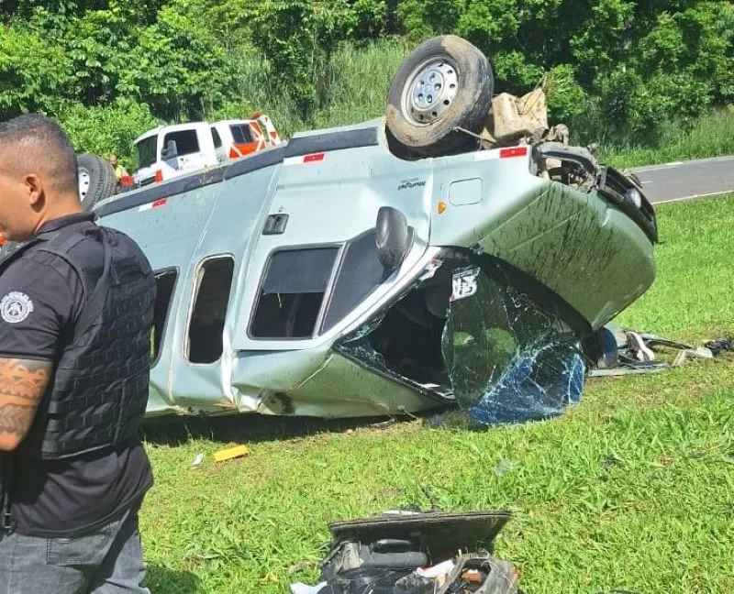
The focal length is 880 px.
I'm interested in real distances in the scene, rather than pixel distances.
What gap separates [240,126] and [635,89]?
55.3ft

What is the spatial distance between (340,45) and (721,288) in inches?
889

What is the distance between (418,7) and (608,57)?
680 cm

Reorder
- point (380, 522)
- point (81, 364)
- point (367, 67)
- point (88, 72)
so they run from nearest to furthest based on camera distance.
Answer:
1. point (81, 364)
2. point (380, 522)
3. point (88, 72)
4. point (367, 67)

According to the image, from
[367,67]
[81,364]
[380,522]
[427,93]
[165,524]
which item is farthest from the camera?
[367,67]

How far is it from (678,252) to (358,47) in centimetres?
2162

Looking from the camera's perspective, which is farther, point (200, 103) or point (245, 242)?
point (200, 103)

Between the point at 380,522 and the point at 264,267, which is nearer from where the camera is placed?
the point at 380,522

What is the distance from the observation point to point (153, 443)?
6.89m

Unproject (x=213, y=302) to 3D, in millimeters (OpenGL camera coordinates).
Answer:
(-1103, -36, -6320)

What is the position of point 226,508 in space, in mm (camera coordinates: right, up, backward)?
(-791, -1188, -4949)

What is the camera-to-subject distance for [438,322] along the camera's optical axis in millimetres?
6148

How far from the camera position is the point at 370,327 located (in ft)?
18.3

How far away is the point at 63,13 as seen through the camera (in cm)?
2448

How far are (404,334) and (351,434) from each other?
0.79 metres

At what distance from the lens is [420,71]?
6078 mm

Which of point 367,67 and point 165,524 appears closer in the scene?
point 165,524

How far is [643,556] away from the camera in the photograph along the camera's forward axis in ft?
12.4

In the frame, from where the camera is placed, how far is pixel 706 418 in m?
4.95

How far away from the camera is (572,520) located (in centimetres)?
420

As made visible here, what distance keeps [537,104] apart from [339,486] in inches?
112

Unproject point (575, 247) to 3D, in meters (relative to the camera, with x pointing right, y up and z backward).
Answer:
(1.35, 0.32, -5.71)

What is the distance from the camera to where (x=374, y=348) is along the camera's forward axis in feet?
19.0
